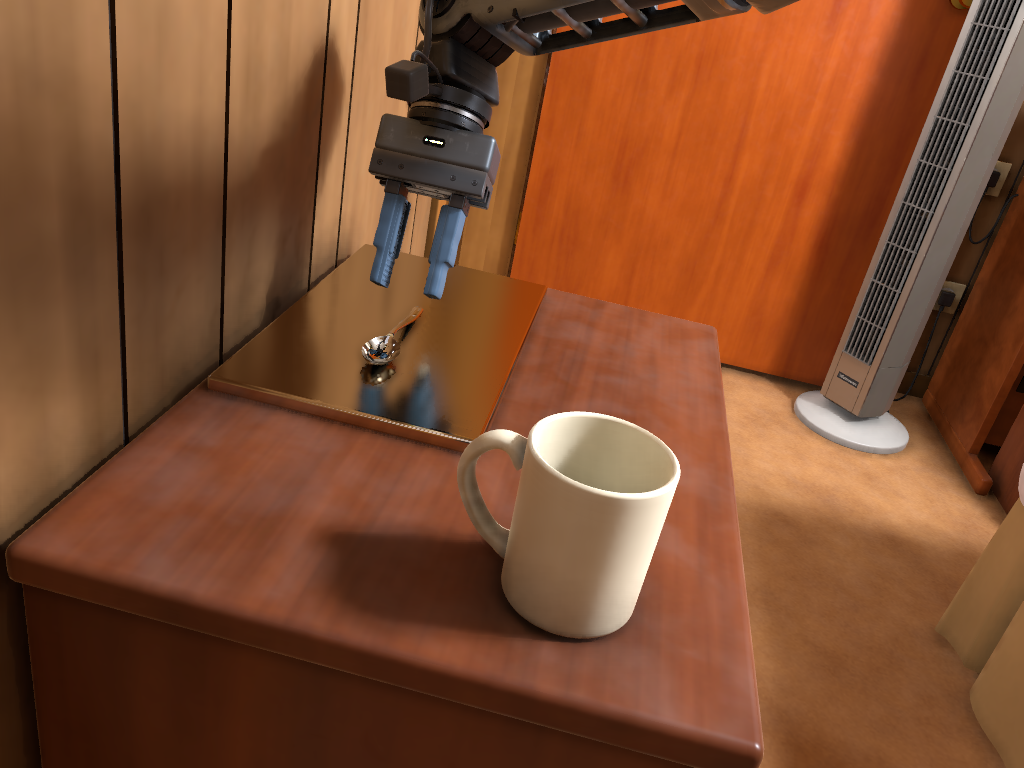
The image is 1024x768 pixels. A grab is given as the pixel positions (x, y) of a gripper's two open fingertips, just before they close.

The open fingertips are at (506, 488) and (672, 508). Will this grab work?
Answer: Yes

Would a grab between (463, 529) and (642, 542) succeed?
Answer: No

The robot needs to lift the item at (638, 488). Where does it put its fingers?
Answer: [[509, 476], [675, 523]]

